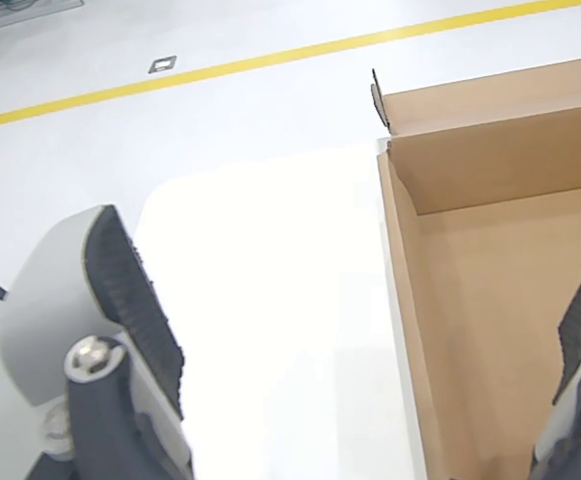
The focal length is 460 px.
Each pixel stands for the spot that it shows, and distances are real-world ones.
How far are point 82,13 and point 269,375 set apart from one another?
3334mm

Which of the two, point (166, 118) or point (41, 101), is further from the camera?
point (41, 101)

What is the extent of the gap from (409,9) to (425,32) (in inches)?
9.19

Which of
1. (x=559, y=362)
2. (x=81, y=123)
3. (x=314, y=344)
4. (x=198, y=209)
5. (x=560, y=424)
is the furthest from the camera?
(x=81, y=123)

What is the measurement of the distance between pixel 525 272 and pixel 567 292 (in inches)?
1.15

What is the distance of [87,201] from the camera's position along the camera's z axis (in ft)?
5.651

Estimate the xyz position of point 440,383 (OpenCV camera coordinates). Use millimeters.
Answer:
(74, 71, 221)

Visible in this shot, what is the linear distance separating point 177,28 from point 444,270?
2543mm

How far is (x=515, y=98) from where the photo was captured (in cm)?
48.4

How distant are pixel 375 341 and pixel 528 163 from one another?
0.170 metres

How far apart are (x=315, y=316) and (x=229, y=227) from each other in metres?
0.122

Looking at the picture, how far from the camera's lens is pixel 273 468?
271mm

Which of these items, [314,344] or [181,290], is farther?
[181,290]

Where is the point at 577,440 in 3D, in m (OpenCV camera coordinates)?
(0.047, 0.034, 0.071)

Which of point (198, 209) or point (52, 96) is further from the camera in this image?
point (52, 96)

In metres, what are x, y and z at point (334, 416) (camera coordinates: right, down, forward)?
(0.027, 0.107, 0.280)

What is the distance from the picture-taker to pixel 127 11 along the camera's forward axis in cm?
280.8

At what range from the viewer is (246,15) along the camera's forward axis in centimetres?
236.8

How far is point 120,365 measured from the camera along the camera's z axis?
89mm

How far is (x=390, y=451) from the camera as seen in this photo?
258 millimetres

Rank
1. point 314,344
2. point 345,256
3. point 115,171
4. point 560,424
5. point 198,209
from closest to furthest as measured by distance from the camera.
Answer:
point 560,424
point 314,344
point 345,256
point 198,209
point 115,171

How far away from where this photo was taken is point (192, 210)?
43.0cm

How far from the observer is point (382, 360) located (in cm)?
29.6
